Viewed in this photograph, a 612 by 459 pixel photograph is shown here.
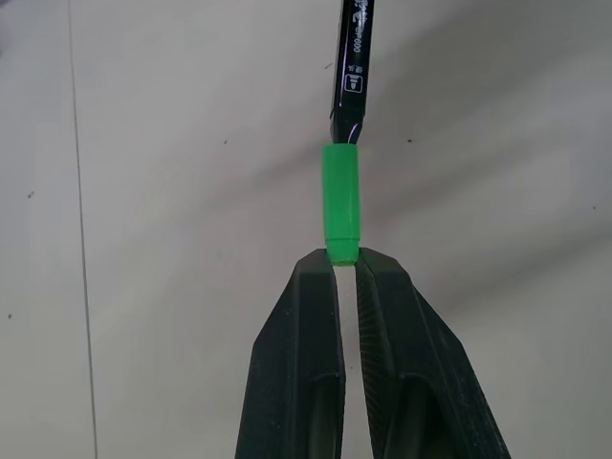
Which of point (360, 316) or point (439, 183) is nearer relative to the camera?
point (360, 316)

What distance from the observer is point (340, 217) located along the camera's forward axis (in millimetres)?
98

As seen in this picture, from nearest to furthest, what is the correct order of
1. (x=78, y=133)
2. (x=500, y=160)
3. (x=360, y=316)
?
(x=360, y=316), (x=500, y=160), (x=78, y=133)

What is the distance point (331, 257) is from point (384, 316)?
0.098 feet

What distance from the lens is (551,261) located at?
0.154m

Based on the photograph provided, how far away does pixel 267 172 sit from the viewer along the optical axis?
0.202 m

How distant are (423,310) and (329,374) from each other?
0.022 meters

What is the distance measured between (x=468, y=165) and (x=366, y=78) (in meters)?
0.083

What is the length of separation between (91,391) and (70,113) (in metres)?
0.220

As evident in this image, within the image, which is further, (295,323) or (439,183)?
(439,183)

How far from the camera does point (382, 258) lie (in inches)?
3.47

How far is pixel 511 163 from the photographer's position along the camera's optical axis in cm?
16.8

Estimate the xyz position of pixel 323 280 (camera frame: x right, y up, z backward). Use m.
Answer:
(0.004, -0.010, -0.078)

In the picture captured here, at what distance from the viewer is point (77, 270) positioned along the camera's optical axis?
0.253 m

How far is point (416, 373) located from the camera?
6.0 cm

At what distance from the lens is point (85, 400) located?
21.7 cm

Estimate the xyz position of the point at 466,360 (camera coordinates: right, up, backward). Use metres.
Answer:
(0.028, -0.023, -0.065)

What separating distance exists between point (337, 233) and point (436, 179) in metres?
0.095

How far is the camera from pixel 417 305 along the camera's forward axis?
2.79 inches

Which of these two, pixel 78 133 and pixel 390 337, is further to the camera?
pixel 78 133

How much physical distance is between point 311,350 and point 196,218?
168 mm

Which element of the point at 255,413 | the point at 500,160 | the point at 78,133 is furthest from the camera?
the point at 78,133

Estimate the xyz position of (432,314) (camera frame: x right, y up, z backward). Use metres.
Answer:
(0.024, -0.016, -0.070)
